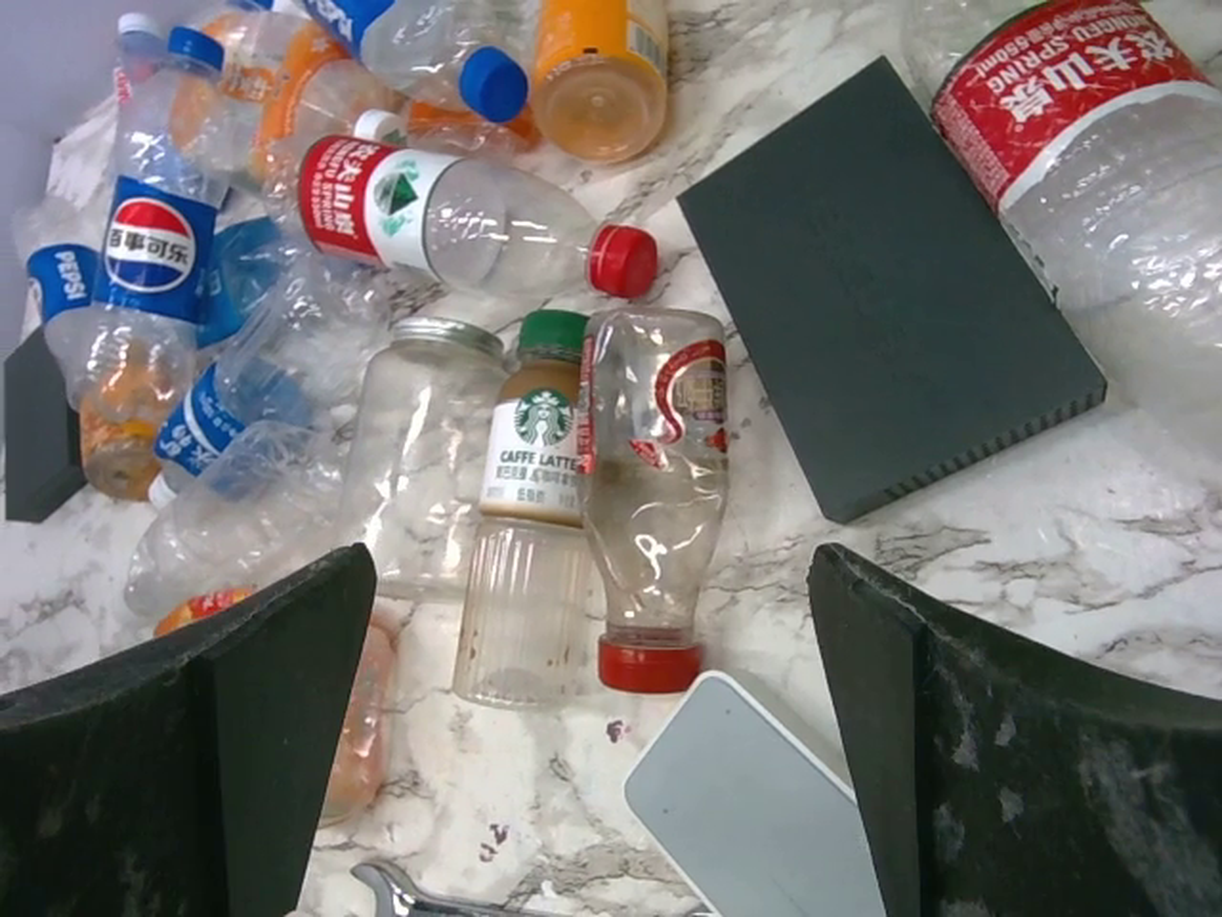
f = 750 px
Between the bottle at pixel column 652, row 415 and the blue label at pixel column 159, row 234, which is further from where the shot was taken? blue label
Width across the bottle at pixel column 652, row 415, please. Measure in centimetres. 5.5
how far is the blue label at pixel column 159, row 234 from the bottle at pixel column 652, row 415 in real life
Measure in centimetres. 33.4
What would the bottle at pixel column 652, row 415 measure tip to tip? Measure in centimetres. 14.4
